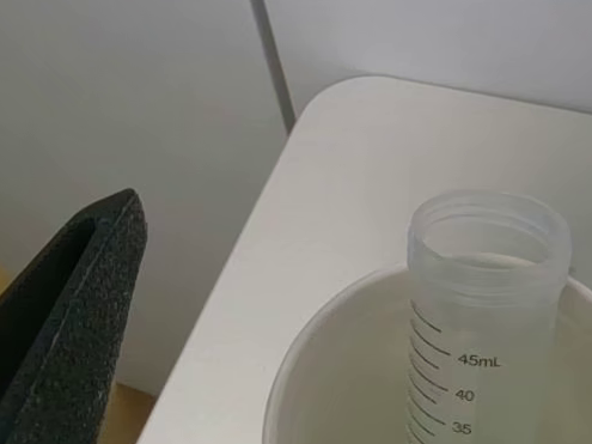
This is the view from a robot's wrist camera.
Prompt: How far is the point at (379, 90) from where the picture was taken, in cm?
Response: It's 32.4 centimetres away.

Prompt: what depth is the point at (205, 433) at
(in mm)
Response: Roughly 259 millimetres.

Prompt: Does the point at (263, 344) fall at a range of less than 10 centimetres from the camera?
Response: No.

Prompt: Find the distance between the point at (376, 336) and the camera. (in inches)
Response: The camera is 6.9 inches from the point at (376, 336).

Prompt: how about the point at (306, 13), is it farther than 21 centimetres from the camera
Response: Yes.

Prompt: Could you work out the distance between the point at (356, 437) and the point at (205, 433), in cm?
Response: roughly 9.9 centimetres

